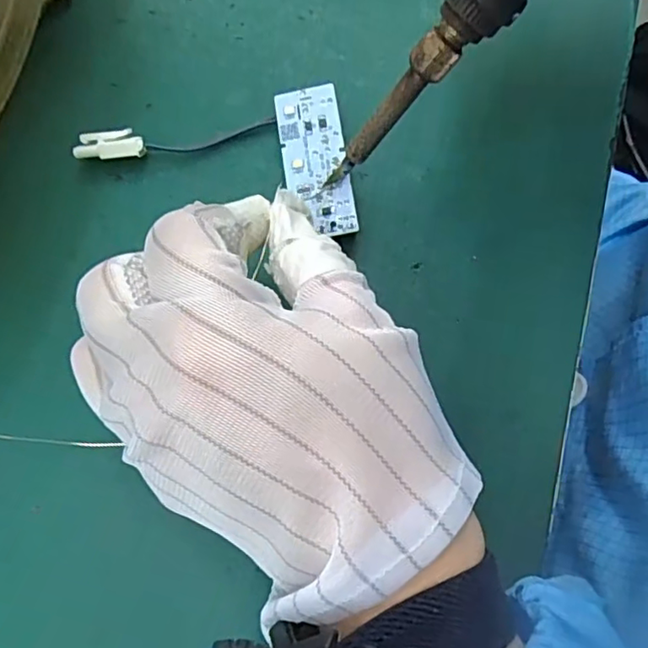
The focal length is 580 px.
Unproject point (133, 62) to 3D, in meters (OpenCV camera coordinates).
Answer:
(-0.081, -0.111, 0.244)

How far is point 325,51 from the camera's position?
9.68 inches

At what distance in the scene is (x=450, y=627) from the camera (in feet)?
0.429

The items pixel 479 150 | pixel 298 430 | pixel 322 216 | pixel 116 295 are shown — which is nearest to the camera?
pixel 298 430

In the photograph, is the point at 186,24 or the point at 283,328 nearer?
the point at 283,328

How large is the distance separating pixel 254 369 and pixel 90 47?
192 millimetres

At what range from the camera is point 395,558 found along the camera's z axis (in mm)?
131

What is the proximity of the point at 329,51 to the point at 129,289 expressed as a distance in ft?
0.489

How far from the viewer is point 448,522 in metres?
0.135

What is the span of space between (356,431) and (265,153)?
13.9 centimetres

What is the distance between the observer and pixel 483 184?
0.235 m

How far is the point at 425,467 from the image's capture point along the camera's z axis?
0.138 m

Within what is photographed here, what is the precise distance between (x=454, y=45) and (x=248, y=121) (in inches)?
3.64

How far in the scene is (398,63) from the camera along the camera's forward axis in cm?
24.3

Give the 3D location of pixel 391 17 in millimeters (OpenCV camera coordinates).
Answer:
(30, -133, 251)

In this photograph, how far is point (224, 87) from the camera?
24.1 centimetres

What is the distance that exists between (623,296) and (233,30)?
9.88 inches

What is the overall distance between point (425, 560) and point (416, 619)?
0.013 meters

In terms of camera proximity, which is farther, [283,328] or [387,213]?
[387,213]

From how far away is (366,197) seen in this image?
224 millimetres

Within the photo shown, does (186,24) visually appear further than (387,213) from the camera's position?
Yes

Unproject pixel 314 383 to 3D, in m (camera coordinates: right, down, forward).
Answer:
(-0.002, 0.014, 0.132)

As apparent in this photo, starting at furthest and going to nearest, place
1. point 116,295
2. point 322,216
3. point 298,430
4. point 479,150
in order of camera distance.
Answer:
point 479,150, point 322,216, point 116,295, point 298,430
